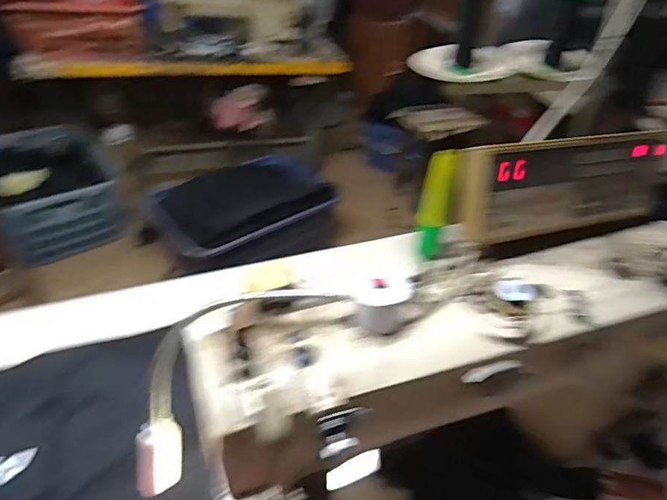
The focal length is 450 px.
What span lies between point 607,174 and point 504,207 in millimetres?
123

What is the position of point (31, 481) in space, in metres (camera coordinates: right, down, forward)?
(-0.272, 0.210, 0.452)

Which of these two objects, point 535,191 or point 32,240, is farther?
point 32,240

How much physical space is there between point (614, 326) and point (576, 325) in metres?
0.037

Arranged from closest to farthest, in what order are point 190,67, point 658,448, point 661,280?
1. point 661,280
2. point 658,448
3. point 190,67

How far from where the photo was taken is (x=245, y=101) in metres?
1.599

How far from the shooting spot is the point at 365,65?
2.225m

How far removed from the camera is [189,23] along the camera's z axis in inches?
57.87

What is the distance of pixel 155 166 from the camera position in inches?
72.32

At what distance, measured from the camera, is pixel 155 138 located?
2225 millimetres

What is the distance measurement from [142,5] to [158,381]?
54.27 inches

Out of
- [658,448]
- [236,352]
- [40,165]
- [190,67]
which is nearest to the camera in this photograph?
[236,352]

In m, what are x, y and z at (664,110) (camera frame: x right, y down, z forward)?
(0.990, -0.416, 1.221)

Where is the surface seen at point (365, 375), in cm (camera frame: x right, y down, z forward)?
(2.1, 7.9, 28.3)

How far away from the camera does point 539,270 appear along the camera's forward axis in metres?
0.349

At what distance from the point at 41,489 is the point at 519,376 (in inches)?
17.09

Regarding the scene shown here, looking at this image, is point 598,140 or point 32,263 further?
point 32,263

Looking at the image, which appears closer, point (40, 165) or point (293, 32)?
point (293, 32)

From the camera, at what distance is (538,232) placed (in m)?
0.393

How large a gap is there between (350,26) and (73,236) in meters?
1.644

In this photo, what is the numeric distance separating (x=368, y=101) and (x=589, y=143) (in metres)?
2.005

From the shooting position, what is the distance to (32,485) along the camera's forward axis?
449mm

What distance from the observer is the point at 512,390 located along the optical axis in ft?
1.063
